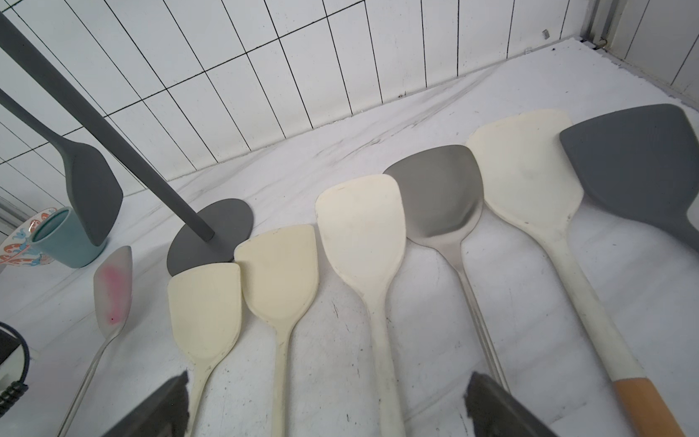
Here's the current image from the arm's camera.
> distance camera the spot at (66, 67)
Use centimetres. Round it. Reply in plain English.
The camera is 43 centimetres from the spot at (66, 67).
> Camera distance of the spot at (286, 265)? Use centimetres. Round it. Reply in plain English.
Estimated at 29 centimetres.
> Please give distance of the spot at (286, 265) from the spot at (66, 67). Use centimetres. Round it. Reply in plain English.
About 50 centimetres.
> As seen in the photo, which lies farther from the camera: the spot at (468, 83) or the spot at (645, 370)? Reply in plain English.
The more distant is the spot at (468, 83).
> What distance is the spot at (616, 104) from the camera at? Use centimetres. Round it. Reply in plain English.
Its depth is about 34 centimetres.
> How far away does the spot at (435, 234) sit from the point where this was shot? Use centimetres. Round it. Reply in plain English.
28 centimetres.
